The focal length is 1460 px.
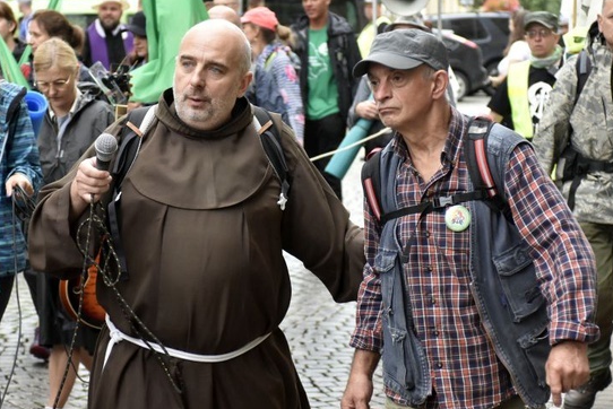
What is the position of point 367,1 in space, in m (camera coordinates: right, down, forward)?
(1.04, -3.50, 25.21)

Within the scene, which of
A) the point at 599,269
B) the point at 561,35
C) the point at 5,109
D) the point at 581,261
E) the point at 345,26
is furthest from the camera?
the point at 561,35

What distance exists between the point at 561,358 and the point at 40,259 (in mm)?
1539

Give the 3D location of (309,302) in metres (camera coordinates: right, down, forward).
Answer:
(0.02, 0.70, 10.38)

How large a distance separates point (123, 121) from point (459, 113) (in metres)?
1.00

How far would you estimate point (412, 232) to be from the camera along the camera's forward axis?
406 cm

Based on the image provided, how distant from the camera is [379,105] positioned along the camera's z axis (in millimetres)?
4139

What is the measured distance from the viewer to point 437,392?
4.06m

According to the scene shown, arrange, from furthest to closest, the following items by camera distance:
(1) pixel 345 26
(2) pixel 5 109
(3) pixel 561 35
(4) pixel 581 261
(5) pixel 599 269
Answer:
(3) pixel 561 35 > (1) pixel 345 26 > (5) pixel 599 269 > (2) pixel 5 109 > (4) pixel 581 261

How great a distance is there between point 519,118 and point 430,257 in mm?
4517

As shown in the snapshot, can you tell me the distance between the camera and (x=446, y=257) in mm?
4011

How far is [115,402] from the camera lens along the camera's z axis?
4225mm

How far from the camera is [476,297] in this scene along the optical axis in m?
3.96

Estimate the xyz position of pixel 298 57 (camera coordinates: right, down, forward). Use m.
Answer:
(-0.07, -1.15, 11.35)

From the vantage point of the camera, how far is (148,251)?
4.15m

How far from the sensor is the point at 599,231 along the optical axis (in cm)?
704

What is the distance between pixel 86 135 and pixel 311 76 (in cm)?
481

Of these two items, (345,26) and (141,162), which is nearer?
(141,162)

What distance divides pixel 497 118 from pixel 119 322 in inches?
184

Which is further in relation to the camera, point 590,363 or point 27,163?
point 590,363

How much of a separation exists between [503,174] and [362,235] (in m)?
0.64

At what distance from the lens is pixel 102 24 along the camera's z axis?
523 inches

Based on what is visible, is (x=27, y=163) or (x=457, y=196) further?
(x=27, y=163)
